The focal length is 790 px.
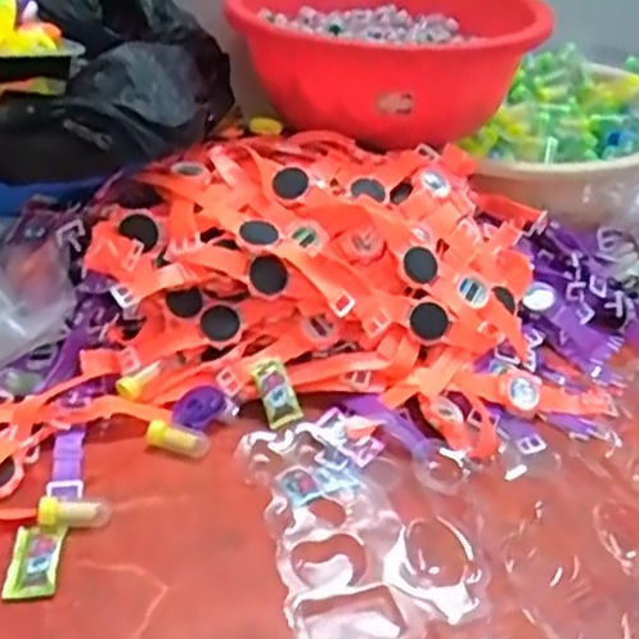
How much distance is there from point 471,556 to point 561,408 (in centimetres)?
18.8

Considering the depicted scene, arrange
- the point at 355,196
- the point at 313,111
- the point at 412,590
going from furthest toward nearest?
1. the point at 313,111
2. the point at 355,196
3. the point at 412,590

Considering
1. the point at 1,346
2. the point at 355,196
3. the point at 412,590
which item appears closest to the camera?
the point at 412,590

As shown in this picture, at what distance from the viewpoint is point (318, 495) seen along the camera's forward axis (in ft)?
1.830

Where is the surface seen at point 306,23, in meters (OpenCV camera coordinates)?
(-0.014, -0.322, 0.856)

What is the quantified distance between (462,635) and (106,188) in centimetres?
43.2

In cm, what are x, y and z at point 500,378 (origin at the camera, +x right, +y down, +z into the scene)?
(15.1, 4.9, 65.5)

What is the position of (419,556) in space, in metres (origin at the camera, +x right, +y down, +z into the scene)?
(0.066, 0.157, 0.521)

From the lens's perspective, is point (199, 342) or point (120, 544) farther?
point (199, 342)

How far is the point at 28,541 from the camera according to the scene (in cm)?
51.4

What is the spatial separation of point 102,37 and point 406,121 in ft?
0.916

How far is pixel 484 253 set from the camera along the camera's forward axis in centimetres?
71.7

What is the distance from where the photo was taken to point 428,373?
2.102 ft

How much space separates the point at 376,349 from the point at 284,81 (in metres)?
0.279

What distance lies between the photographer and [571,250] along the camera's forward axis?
760 mm

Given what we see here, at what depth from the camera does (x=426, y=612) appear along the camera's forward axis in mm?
484

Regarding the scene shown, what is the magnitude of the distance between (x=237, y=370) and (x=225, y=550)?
0.490 feet

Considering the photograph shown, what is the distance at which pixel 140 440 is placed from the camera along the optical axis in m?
0.592

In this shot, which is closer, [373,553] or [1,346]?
[373,553]

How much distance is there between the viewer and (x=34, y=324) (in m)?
0.580

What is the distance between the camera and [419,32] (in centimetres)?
88.1

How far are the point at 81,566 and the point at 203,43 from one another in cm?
48.8

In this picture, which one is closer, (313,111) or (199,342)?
(199,342)
